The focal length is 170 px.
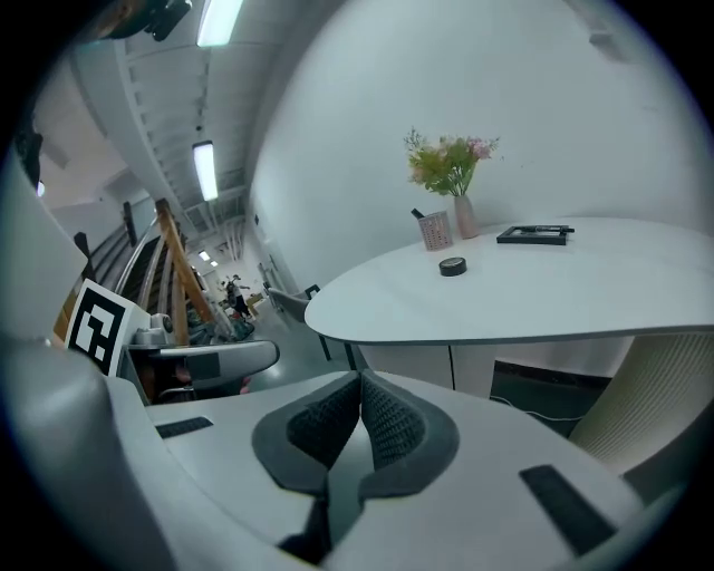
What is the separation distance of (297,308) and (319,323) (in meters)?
0.676

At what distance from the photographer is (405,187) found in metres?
0.679

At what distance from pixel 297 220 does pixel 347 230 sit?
0.772m

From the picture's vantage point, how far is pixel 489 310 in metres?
0.178

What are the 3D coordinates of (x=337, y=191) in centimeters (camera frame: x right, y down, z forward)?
(-14.1, -60.0, 100.1)

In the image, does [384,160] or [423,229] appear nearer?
[423,229]

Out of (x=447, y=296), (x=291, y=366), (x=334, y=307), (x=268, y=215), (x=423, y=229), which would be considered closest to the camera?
(x=447, y=296)

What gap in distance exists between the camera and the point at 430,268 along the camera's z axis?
374 mm

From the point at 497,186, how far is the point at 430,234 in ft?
0.970

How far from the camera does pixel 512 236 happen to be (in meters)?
0.302

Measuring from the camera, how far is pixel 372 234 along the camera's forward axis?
3.155ft

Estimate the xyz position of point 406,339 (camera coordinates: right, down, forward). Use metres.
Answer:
(0.057, 0.066, 0.196)

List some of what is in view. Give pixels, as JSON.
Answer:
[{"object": "tabletop", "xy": [534, 291]}]

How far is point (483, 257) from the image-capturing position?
311mm

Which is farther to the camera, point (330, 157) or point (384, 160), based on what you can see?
point (330, 157)

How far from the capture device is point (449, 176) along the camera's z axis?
16.28 inches

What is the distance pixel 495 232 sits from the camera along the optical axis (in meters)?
0.410

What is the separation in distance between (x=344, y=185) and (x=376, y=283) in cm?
80.1
